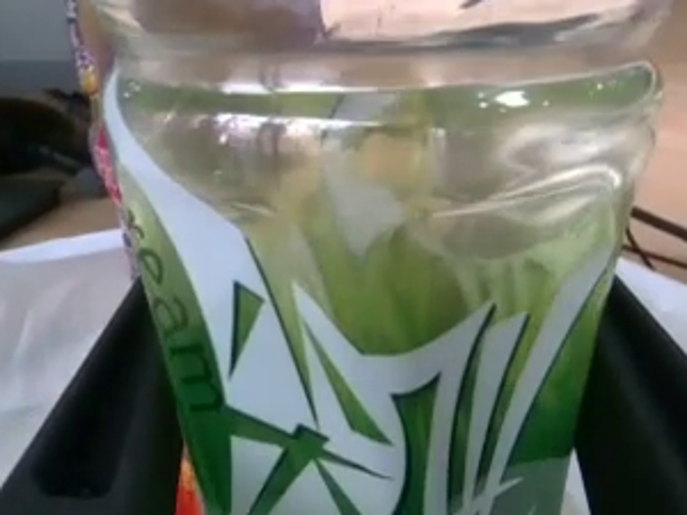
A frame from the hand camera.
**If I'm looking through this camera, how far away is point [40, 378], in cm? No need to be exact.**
22

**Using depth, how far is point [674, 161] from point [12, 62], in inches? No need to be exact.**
14

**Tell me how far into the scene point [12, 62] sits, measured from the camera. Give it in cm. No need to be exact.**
41

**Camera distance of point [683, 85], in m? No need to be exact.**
0.38

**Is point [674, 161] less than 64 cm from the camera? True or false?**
true

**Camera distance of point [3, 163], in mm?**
615

